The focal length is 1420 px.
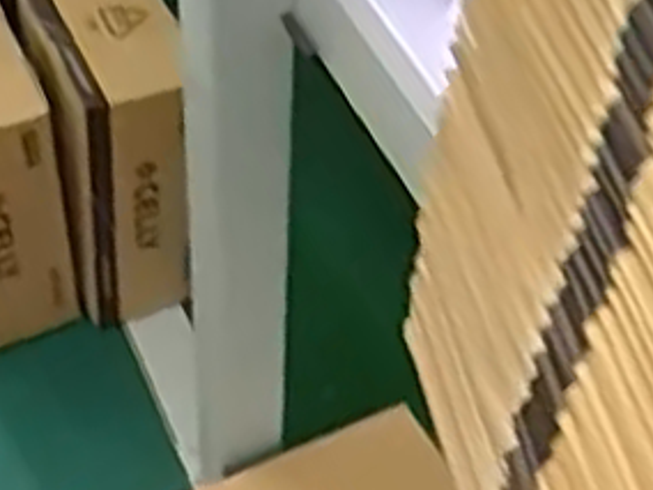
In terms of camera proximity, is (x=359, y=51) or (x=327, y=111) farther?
(x=327, y=111)

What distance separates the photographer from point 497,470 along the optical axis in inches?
12.90

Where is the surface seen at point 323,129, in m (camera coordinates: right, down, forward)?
(-0.001, -0.052, 0.642)

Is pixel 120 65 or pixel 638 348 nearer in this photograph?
pixel 638 348

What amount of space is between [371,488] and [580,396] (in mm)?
526

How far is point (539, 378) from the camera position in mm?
297

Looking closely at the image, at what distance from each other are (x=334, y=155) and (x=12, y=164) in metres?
0.265

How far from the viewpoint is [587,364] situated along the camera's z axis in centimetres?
27.2

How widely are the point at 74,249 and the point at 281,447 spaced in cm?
20.3

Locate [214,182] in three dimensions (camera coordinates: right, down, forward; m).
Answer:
(-0.052, -0.029, 0.667)

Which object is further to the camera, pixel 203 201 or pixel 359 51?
pixel 203 201

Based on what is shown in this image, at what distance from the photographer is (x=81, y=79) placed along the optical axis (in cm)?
84.9

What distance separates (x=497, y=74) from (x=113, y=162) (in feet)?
1.952

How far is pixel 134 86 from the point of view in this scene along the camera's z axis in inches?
33.38

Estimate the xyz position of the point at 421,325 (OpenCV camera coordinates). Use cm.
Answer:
(2.5, 2.1, 37.8)

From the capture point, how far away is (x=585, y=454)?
0.281 m

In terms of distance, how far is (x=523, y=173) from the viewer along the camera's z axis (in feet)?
0.940

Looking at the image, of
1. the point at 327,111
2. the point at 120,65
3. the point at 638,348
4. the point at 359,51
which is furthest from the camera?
the point at 120,65

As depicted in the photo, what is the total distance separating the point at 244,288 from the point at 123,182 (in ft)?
0.644

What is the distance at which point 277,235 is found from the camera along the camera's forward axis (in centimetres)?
69.3

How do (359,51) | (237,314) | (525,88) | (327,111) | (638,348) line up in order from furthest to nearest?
(237,314) > (327,111) > (359,51) > (525,88) > (638,348)

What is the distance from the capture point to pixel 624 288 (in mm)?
251

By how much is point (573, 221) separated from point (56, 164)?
626 millimetres
